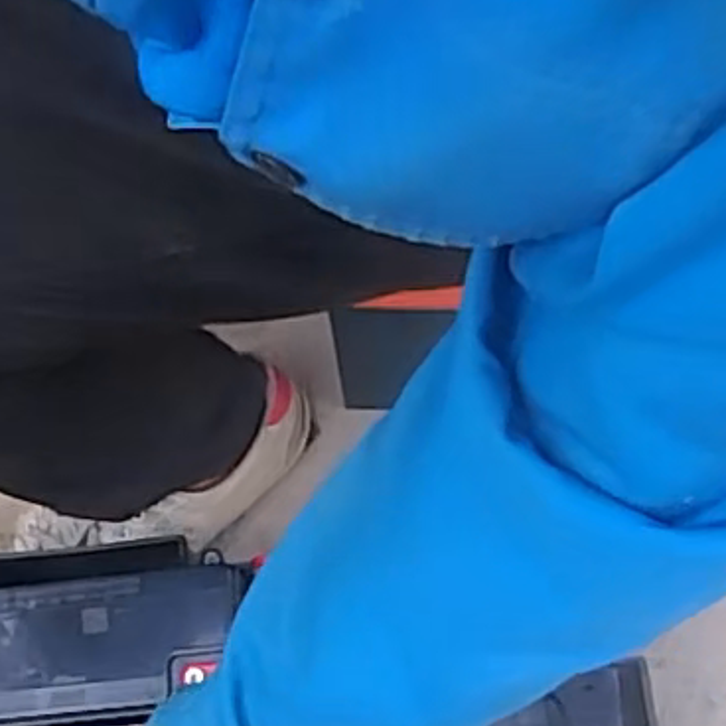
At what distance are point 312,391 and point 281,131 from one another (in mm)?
500

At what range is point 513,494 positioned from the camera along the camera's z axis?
32.7cm

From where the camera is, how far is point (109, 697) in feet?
1.716

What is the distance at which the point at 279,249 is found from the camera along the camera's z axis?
382 millimetres

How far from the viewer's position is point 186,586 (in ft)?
1.775

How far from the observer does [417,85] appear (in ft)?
0.792

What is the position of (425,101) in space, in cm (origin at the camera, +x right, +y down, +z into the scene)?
(1.2, -5.2, 24.3)

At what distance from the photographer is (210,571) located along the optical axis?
546mm

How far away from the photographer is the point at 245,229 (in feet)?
1.214

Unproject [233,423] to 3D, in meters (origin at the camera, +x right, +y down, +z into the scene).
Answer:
(-0.078, 0.037, 0.659)

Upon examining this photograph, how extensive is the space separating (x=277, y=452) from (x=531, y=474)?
1.352 feet

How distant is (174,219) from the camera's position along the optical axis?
36.1 cm

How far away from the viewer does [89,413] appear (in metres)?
0.480

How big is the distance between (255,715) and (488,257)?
0.649ft

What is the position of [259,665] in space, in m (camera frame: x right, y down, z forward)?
(-0.041, 0.119, 0.417)
